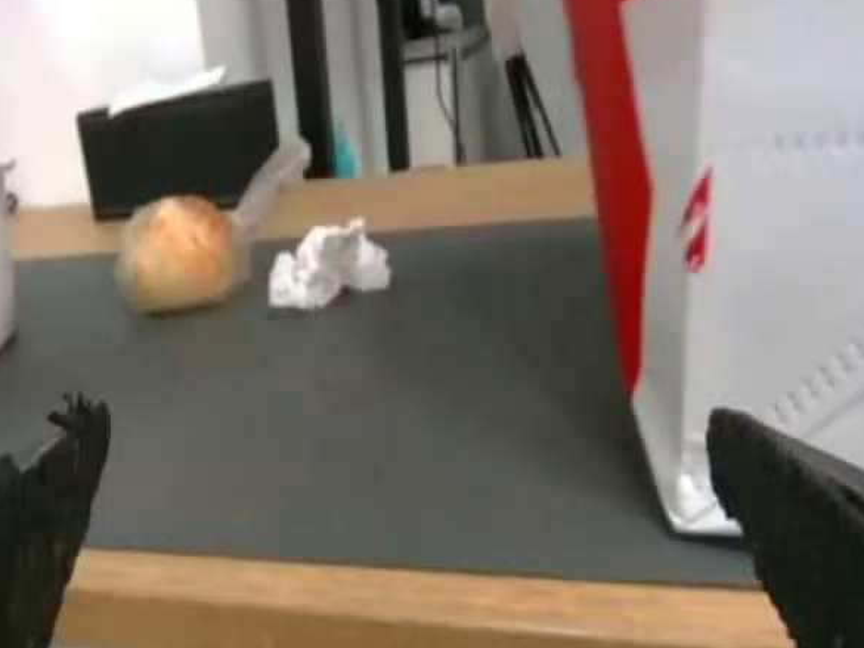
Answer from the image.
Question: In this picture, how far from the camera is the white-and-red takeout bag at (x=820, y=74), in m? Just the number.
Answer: 0.196

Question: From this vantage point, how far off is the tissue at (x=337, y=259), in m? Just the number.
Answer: 0.489

